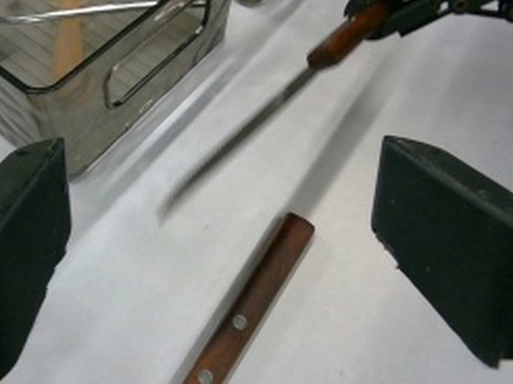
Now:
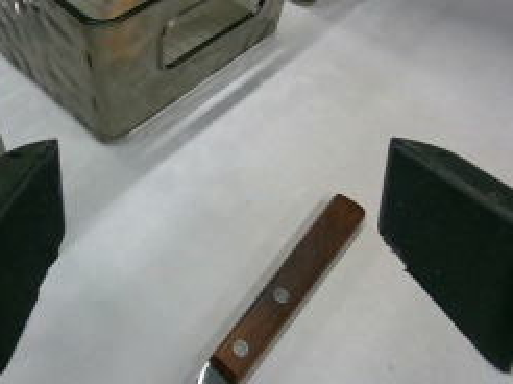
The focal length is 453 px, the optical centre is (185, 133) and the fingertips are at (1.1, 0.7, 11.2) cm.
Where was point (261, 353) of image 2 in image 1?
[225, 378]
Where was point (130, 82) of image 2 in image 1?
[80, 127]
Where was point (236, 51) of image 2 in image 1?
[185, 68]
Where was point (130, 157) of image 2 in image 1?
[90, 193]
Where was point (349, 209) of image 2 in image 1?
[299, 227]
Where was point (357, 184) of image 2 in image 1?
[308, 198]
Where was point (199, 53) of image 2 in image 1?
[146, 85]
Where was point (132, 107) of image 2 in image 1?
[86, 146]
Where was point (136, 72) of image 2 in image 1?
[85, 116]
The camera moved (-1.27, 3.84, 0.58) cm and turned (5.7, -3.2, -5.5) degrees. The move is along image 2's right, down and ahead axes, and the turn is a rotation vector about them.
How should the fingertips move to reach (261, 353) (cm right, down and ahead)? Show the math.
In image 1: (225, 378)
Lens distortion: small
Without the rotation = (225, 378) rotated by (-5.7, 3.2, 5.5) degrees = (226, 445)
Parallax in y = 445 − 353 = 92 px
Pixels from centre = 445 − 133 = 312 px
Depth = (focal length × move down − pixels from centre × move ahead) / parallax = (453 × 3.84 − 312 × 0.58) / 92 = (1739.52 − 180.96) / 92 = 1558.56 / 92 = 16.9 cm
Right of the camera = (x − centre x) × depth / focal length = (261 − 185) × 16.9 / 453 = 2.8 cm
Down from the camera = (y − centre y) × depth / focal length = (353 − 133) × 16.9 / 453 = 8.2 cm
From the fingertips = (right, down, depth) − fingertips = (2.8, 8.2, 16.9) − (1.1, 0.7, 11.2) = (1.7, 7.5, 5.7) cm
Between the fingers? no
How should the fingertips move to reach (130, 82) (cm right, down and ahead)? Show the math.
In image 1: (80, 127)
Lens distortion: small
Without the rotation = (80, 127) rotated by (-5.7, 3.2, 5.5) degrees = (105, 163)
Parallax in y = 163 − 82 = 81 px
Pixels from centre = 163 − 133 = 30 px
Depth = (focal length × move down − pixels from centre × move ahead) / parallax = (453 × 3.84 − 30 × 0.58) / 81 = (1739.52 − 17.4) / 81 = 1722.12 / 81 = 21.3 cm
Right of the camera = (x − centre x) × depth / focal length = (130 − 185) × 21.3 / 453 = -2.6 cm
Down from the camera = (y − centre y) × depth / focal length = (82 − 133) × 21.3 / 453 = -2.4 cm
From the fingertips = (right, down, depth) − fingertips = (-2.6, -2.4, 21.3) − (1.1, 0.7, 11.2) = (-3.7, -3.1, 10.1) cm
Between the fingers? no
